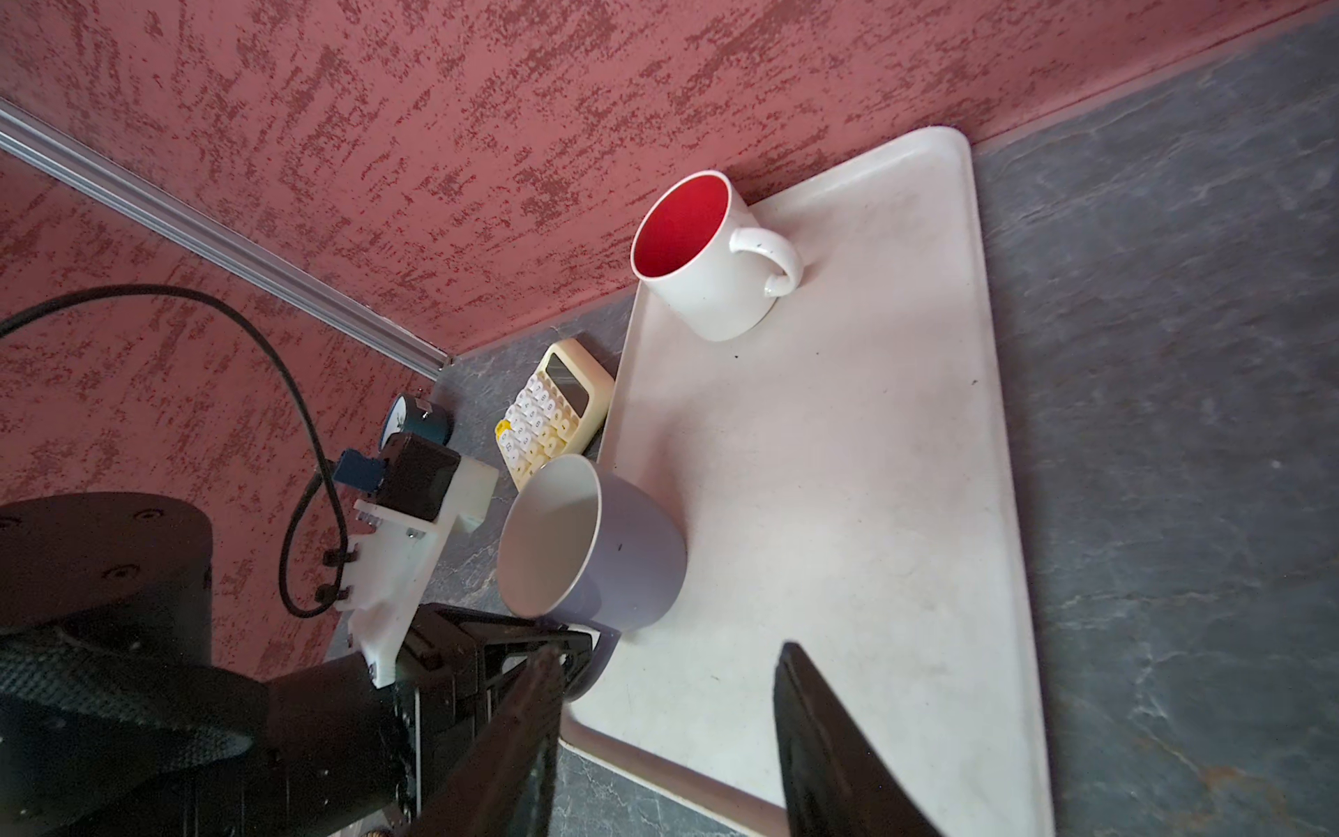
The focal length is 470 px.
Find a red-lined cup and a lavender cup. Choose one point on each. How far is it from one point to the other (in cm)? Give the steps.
Red-lined cup: pixel (713, 254), depth ≈ 29.2 cm
Lavender cup: pixel (602, 551), depth ≈ 24.7 cm
Difference across the image ≈ 17.1 cm
Depth difference = 29.2 - 24.7 = 4.5 cm
Total distance = √(difference across the image² + depth difference²) = √(17.1² + 4.5²) = 17.7 cm
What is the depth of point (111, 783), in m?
0.121
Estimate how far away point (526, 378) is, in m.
0.552
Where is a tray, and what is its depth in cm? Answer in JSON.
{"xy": [868, 508], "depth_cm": 24.6}
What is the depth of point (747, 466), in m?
0.303
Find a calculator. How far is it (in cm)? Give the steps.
Pixel: (554, 413)
Edges: (512, 481), (594, 357)
Size in pixels = √((594 - 512)² + (481 - 357)²) = 149 px
Real size ≈ 13.1 cm
Distance = focal length · real size / size in pixels = 470 · 13.1 / 149 = 41.3 cm
